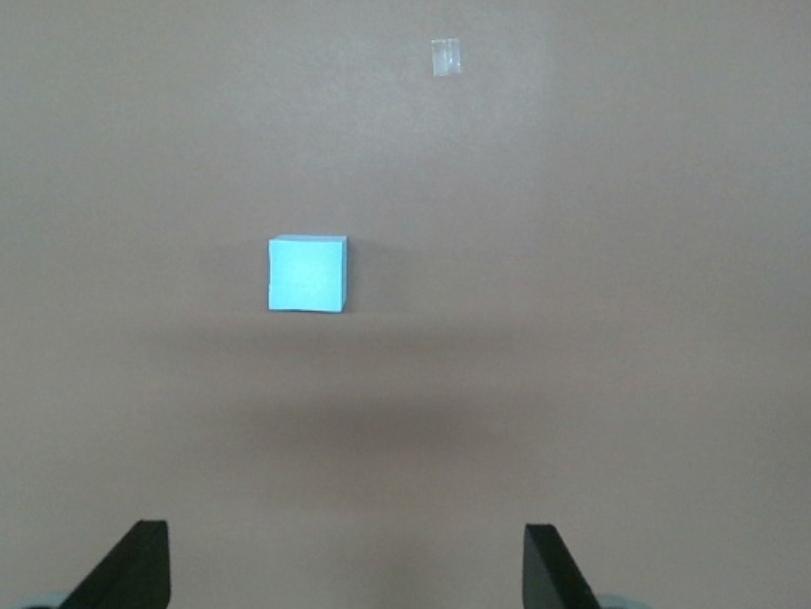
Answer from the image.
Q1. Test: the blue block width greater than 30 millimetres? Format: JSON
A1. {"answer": true}

